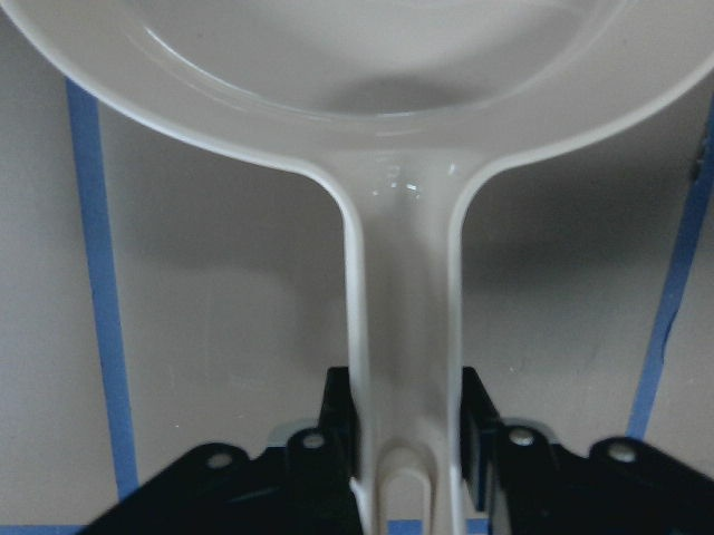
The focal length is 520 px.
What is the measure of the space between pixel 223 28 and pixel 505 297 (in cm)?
14.9

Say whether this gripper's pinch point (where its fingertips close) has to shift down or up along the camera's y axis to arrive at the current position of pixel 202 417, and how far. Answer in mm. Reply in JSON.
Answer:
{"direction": "down", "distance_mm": 28}

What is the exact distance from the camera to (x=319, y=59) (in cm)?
17.8

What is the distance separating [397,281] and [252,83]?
0.087 metres

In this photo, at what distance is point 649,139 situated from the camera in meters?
0.206

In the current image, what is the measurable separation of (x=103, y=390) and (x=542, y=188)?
202 mm

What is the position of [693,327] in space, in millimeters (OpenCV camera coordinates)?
(147, 27, 233)

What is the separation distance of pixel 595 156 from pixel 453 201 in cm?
9.7

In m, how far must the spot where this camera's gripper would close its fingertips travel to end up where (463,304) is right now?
0.073

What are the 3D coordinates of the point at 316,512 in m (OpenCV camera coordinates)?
(-0.008, 0.040, 0.084)

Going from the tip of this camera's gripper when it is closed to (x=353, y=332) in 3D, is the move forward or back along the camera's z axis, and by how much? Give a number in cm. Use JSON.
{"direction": "back", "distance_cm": 1.8}

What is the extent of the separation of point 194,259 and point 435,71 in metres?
0.116

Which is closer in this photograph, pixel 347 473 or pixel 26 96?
pixel 347 473

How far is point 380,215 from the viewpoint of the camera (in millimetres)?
145

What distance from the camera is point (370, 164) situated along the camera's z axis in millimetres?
144

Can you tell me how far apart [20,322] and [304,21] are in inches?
6.43

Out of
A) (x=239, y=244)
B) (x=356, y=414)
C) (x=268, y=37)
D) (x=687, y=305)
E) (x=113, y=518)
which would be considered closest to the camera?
(x=113, y=518)

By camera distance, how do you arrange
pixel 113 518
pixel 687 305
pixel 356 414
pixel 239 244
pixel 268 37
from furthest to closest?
pixel 687 305 → pixel 239 244 → pixel 268 37 → pixel 356 414 → pixel 113 518

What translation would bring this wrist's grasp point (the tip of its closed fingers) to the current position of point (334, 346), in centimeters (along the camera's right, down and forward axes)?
(-2.5, -0.4, 6.4)

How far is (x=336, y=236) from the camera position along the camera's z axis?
209 millimetres

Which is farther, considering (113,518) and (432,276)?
(432,276)

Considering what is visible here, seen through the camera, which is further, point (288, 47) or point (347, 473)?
point (288, 47)

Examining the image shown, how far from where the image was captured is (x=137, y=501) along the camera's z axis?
9.2 cm

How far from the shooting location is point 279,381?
22.7cm

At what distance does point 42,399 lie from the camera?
22.3cm

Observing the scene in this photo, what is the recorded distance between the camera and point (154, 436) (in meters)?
0.232

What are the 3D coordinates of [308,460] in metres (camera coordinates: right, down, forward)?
(-0.011, 0.038, 0.103)
